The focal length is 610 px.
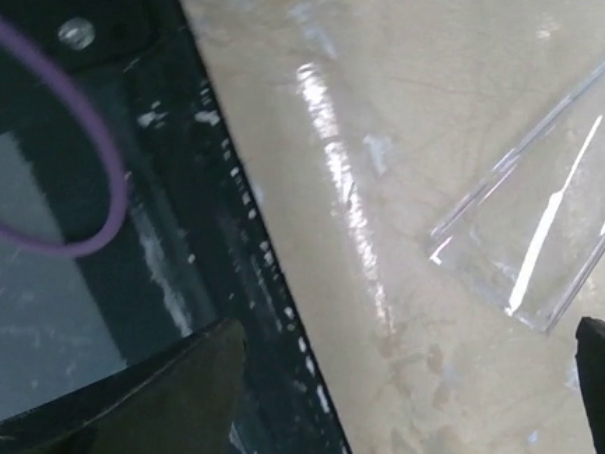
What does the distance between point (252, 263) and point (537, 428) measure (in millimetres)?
184

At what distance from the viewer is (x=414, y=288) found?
1.029ft

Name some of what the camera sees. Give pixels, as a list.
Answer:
- clear cover (572, 180)

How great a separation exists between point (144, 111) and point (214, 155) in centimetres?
4.0

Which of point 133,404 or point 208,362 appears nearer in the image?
point 133,404

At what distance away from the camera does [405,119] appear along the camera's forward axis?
0.28 m

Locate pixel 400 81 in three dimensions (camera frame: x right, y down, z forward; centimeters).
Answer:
(4.6, -6.7, 28.1)

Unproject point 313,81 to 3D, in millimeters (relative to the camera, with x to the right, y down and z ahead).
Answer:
(6, -68, 293)

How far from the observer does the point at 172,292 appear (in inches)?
13.84

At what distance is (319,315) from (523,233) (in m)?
0.12

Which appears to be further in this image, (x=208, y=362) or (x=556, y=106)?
(x=556, y=106)

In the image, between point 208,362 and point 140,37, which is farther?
point 140,37

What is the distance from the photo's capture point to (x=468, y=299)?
307mm

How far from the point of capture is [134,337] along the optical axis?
36.9cm

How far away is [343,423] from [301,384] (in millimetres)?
36

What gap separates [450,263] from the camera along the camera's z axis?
0.995 ft

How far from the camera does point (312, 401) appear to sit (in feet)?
1.17

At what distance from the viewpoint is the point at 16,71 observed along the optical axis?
1.083 ft
